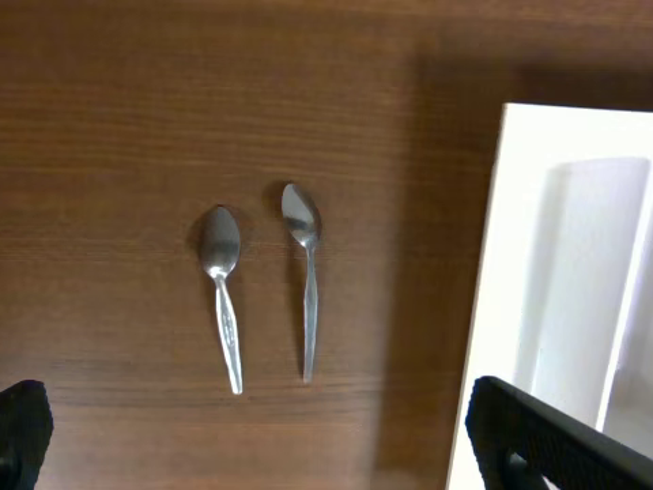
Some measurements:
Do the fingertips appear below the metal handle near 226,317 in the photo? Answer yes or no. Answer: Yes.
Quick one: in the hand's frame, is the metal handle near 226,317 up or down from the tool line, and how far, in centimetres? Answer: The gripper should go 10.5cm down.
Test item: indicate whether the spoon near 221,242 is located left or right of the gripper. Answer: Left.
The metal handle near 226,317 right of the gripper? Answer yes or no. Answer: No.
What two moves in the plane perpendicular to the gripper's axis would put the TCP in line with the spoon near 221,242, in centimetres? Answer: Go 2.7cm left and 5.5cm down.
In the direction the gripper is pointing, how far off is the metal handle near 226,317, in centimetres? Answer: 17.9cm forward.
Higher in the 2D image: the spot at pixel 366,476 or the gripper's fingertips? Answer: In the 2D image, the gripper's fingertips appear higher than the spot at pixel 366,476.
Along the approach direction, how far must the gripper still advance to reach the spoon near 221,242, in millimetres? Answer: Estimated 193mm.
